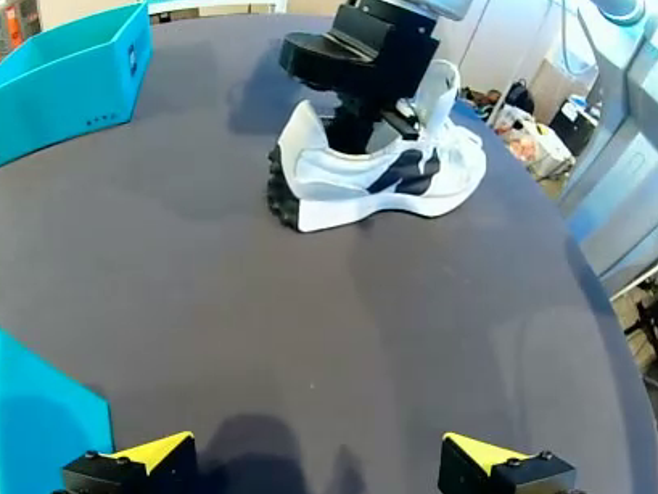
Which has more distance from the camera: the point at <306, 420> or the point at <304, 329>?
Answer: the point at <304, 329>
Which has more distance from the camera: the point at <340, 412> or the point at <562, 248>?
Answer: the point at <562, 248>
Which has more distance from the camera: the point at <428, 26> or the point at <462, 79>?
Answer: the point at <462, 79>
How far is the point at <340, 412> away from the point at <304, 329>?
Answer: approx. 7.6 centimetres
How far do you reckon the point at <306, 420> is from the point at <428, 26>?
Answer: approx. 31.8 centimetres
how far away is the point at <383, 483> from the camera in this shot
Answer: approx. 21.0 centimetres
Based on this photo, what's the distance between the point at <562, 248> and the point at <383, 483>?
Answer: approx. 42.0 centimetres
